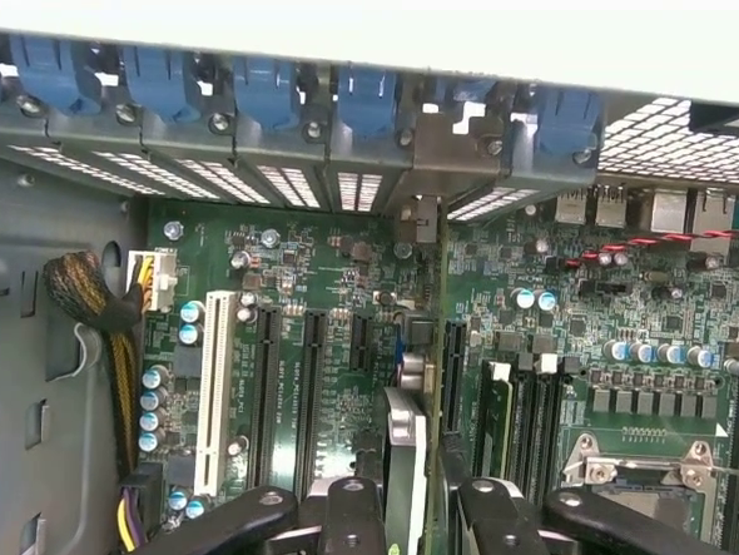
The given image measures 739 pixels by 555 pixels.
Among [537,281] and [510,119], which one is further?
[537,281]

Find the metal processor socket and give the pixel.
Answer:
[638, 469]

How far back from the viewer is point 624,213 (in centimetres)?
20.8

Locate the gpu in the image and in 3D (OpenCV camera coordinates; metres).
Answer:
(405, 482), at (0.010, 0.057, 0.135)

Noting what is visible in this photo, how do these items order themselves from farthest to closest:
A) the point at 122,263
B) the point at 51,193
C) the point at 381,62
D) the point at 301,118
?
the point at 122,263 > the point at 51,193 > the point at 301,118 > the point at 381,62

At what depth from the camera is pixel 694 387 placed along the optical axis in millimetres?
226

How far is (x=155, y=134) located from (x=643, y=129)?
12.5 cm

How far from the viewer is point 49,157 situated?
13.0 centimetres

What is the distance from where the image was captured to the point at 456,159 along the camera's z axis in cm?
11.1

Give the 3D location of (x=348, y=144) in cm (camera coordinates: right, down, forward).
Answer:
(-0.5, -2.9, 11.0)

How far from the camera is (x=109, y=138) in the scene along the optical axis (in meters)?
0.109

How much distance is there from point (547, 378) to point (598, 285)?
0.151 ft

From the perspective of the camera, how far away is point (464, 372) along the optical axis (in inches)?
8.76

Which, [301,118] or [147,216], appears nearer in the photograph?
[301,118]

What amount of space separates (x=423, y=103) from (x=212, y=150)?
0.048m

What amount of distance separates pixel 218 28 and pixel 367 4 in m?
0.021

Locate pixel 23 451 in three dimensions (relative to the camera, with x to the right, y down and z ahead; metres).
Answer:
(-0.108, 0.054, 0.153)

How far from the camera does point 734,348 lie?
22.5 cm

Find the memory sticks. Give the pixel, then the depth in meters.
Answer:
(492, 412), 0.206 meters

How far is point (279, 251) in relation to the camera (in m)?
0.219
